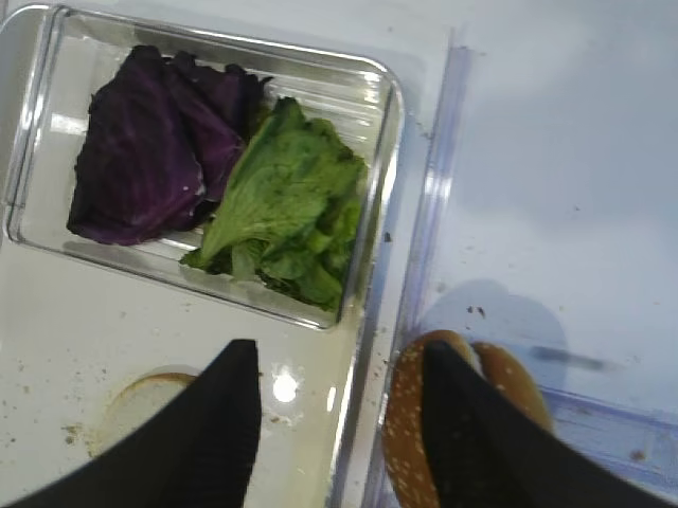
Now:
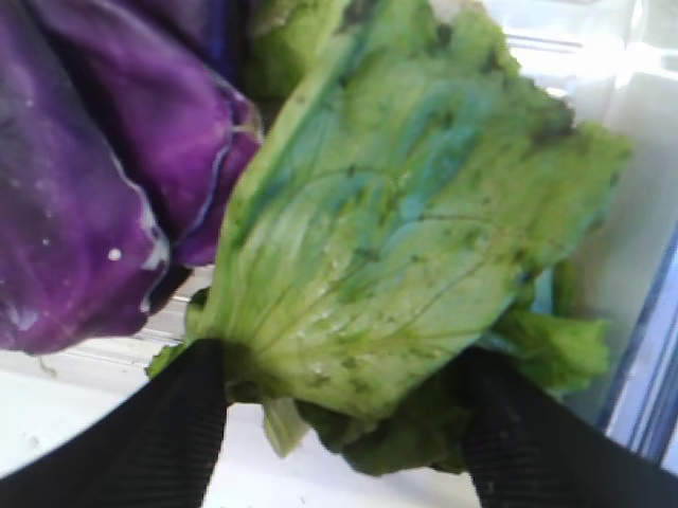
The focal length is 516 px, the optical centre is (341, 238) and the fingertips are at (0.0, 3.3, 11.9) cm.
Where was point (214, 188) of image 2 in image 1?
[225, 168]
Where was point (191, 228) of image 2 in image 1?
[215, 182]
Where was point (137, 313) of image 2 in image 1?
[187, 216]
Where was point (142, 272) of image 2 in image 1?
[194, 196]
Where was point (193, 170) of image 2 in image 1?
[219, 160]
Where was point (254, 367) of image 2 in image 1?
[233, 229]
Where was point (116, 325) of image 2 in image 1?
[177, 222]
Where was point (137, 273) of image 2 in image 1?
[192, 196]
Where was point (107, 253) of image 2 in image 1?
[183, 187]
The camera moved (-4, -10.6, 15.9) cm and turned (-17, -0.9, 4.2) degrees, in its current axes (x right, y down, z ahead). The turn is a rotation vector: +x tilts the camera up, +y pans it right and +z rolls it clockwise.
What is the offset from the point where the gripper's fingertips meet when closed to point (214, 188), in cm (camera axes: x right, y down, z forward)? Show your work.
Same point in image 1: (225, 168)
Lens distortion: small
With the camera's turn undone = (225, 168) rotated by (17, 0.9, -4.2) degrees = (213, 11)
Disparity in y = 11 - 188 = -177 px
Pixels from centre = 11 - 238 = -227 px
Depth = (focal length · move down - pixels from centre · move ahead) / disparity = (516 · (-10.6) - (-227) · 15.9) / (-177) = (-5469.6 - (-3609.3)) / (-177) = -1860.3 / (-177) = 10.5 cm
Right of the camera = (x - centre x) · depth / focal length = (214 - 341) · 10.5 / 516 = -2.6 cm
Down from the camera = (y - centre y) · depth / focal length = (188 - 238) · 10.5 / 516 = -1.0 cm
Offset = (right, down, depth) - fingertips = (-2.6, -1.0, 10.5) - (0.0, 3.3, 11.9) = (-2.6, -4.3, -1.4) cm
If I closed now, would that point be between the fingertips? no
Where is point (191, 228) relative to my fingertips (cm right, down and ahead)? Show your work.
Same point in image 1: (215, 182)
Lens distortion: small
With the camera's turn undone = (215, 182) rotated by (17, 0.9, -4.2) degrees = (204, 28)
Disparity in y = 28 - 228 = -200 px
Pixels from centre = 28 - 238 = -210 px
Depth = (focal length · move down - pixels from centre · move ahead) / disparity = (516 · (-10.6) - (-210) · 15.9) / (-200) = (-5469.6 - (-3339)) / (-200) = -2130.6 / (-200) = 10.7 cm
Right of the camera = (x - centre x) · depth / focal length = (191 - 341) · 10.7 / 516 = -3.1 cm
Down from the camera = (y - centre y) · depth / focal length = (228 - 238) · 10.7 / 516 = -0.2 cm
Offset = (right, down, depth) - fingertips = (-3.1, -0.2, 10.7) - (0.0, 3.3, 11.9) = (-3.1, -3.5, -1.2) cm
If I closed now, would that point be between the fingertips? no
